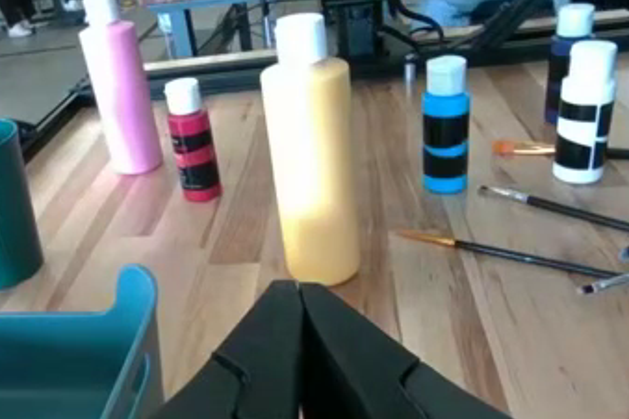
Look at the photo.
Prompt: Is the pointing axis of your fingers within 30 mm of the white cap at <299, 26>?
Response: No.

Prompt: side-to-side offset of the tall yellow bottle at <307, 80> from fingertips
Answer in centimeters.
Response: Something like 2.3 cm to the right.

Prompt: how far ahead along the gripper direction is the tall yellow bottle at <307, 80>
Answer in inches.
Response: About 9.1 in, forward only.

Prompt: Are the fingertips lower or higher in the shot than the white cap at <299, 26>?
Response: The fingertips are lower in the shot.

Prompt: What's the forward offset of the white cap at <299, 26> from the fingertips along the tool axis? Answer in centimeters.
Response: 23.6 cm along the approach axis.

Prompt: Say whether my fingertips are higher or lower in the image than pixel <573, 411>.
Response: In the image, the fingertips appear higher than pixel <573, 411>.

